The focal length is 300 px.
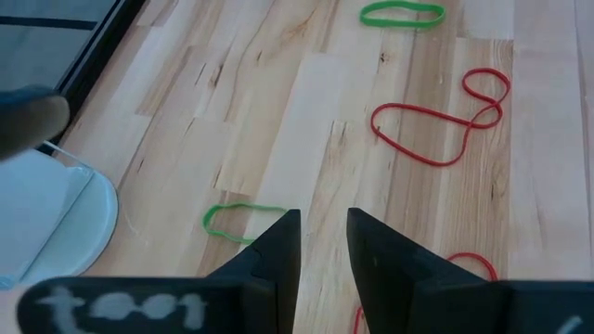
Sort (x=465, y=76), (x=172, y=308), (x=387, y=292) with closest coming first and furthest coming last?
1. (x=172, y=308)
2. (x=387, y=292)
3. (x=465, y=76)

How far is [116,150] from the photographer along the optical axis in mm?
286

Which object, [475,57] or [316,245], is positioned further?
[475,57]

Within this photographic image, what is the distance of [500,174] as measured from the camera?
20.8cm

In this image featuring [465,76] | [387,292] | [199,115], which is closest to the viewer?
[387,292]

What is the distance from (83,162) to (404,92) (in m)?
0.304

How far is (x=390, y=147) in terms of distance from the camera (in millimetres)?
232

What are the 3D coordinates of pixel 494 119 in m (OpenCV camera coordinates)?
(0.147, -0.039, 0.225)

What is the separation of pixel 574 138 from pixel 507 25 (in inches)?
4.49

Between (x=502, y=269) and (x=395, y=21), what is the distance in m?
0.224

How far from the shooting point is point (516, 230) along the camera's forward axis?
193 millimetres

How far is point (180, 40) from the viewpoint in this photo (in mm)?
331

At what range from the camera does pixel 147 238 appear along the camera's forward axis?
9.56 inches

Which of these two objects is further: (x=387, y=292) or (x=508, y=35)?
(x=508, y=35)

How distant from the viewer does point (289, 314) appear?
74 mm

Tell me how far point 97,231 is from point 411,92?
28.2cm

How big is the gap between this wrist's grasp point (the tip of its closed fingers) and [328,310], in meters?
0.113

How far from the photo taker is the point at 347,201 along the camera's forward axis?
0.222 m

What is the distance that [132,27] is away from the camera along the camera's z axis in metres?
0.358

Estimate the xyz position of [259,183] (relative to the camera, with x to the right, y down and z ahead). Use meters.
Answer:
(-0.032, 0.010, 0.243)

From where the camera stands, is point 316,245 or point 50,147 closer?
point 316,245

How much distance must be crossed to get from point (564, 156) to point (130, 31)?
1.449 feet

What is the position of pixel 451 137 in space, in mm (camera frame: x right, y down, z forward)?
(115, -25, 226)

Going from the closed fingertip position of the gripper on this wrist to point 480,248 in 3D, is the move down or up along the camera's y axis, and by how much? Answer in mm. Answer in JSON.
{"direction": "down", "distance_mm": 31}

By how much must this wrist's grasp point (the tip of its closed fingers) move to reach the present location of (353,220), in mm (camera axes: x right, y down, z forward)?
(7, -3, -13)

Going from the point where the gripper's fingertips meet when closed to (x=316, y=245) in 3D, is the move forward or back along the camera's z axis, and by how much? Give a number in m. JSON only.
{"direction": "forward", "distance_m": 0.105}

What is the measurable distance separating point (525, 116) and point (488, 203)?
0.252 ft
